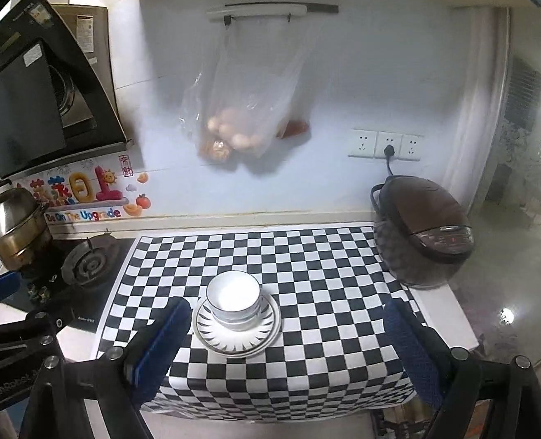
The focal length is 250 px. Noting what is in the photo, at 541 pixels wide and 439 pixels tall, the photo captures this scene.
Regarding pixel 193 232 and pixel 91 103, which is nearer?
pixel 91 103

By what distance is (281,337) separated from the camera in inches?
20.52

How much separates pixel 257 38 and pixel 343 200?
0.566 metres

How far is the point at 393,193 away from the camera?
0.607m

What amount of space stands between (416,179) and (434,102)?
10.35 inches

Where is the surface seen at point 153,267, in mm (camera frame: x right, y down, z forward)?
(-356, 141, 704)

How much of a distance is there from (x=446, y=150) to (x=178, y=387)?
1035mm

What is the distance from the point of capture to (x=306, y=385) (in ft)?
1.401

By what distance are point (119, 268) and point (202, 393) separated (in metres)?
0.464

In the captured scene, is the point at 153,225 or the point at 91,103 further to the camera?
the point at 153,225

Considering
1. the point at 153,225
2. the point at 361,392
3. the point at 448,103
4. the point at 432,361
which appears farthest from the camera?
the point at 153,225

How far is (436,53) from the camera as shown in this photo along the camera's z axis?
0.504 metres

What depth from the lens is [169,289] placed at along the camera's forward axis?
0.636 meters

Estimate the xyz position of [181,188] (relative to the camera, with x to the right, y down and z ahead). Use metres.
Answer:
(-0.294, -0.103, 0.794)

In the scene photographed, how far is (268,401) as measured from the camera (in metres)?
0.459

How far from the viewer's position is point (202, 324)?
0.518 meters

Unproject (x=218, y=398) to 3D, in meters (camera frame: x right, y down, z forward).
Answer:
(-0.124, 0.392, 0.452)

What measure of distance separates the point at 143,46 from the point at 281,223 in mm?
710

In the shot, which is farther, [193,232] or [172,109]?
[193,232]

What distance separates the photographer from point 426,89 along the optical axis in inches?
22.83

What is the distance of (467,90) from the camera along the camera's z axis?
47.3 cm

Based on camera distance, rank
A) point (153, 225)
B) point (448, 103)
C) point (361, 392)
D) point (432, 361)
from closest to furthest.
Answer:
point (432, 361) < point (361, 392) < point (448, 103) < point (153, 225)

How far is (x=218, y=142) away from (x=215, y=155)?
3.8cm
